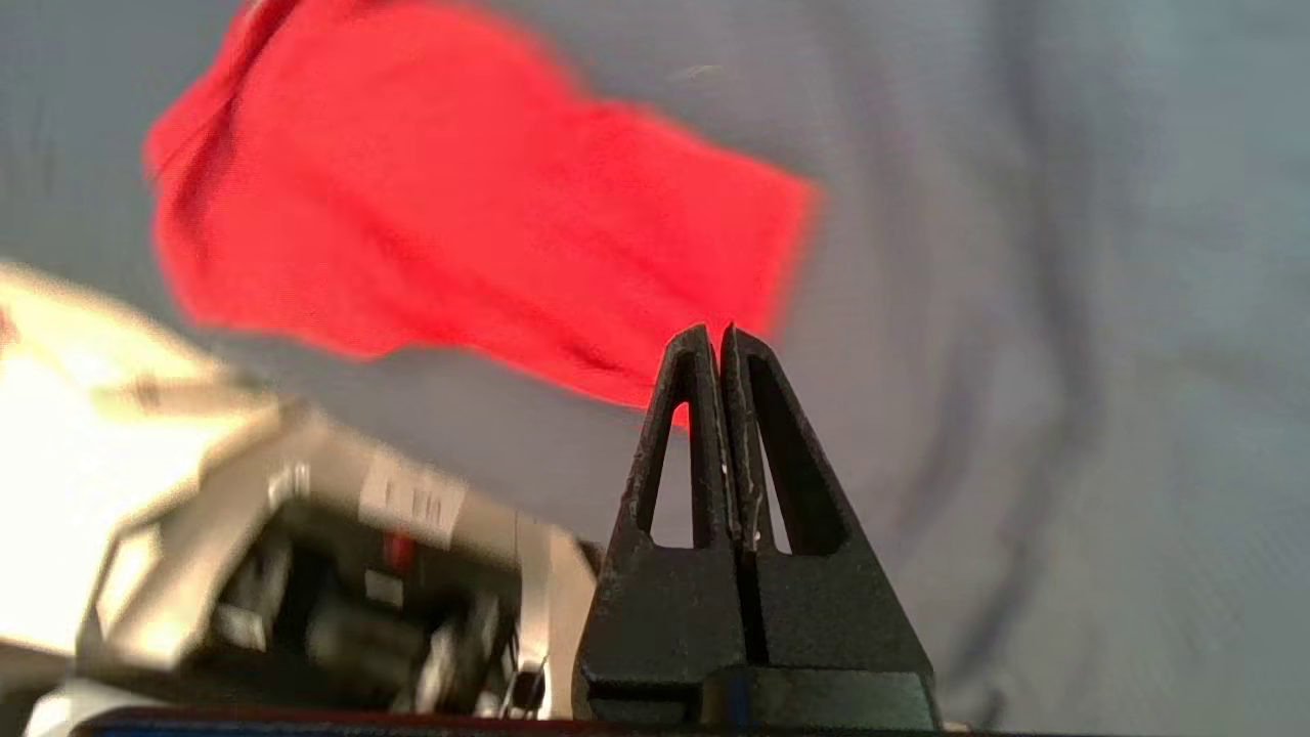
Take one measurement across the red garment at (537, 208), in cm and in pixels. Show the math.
Real size ≈ 33.2 cm
Endpoints: (155, 125), (790, 264)
Apparent size = √((790 - 155)² + (264 - 125)²) = 650 px
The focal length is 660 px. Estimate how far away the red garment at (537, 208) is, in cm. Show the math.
Depth = focal length × real size / apparent size = 660 × 33.2 / 650 = 33.7 cm
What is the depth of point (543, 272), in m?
0.34
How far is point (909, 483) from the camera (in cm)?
34.5
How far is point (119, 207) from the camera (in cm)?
37.2
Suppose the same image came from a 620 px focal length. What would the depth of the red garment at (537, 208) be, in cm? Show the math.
Depth = focal length × real size / apparent size = 620 × 33.2 / 650 = 31.7 cm
